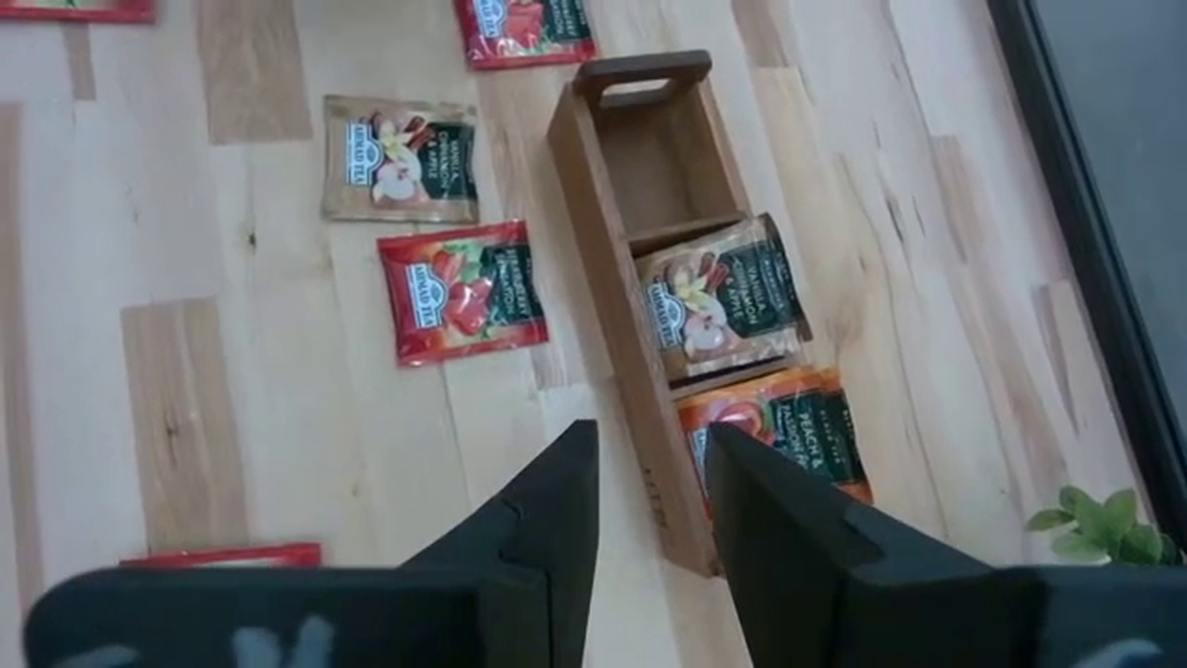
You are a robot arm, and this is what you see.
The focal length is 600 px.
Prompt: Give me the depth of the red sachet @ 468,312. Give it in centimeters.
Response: The camera is 30.1 cm from the red sachet @ 468,312.

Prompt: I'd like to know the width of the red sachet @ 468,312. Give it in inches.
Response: Approximately 2.8 in.

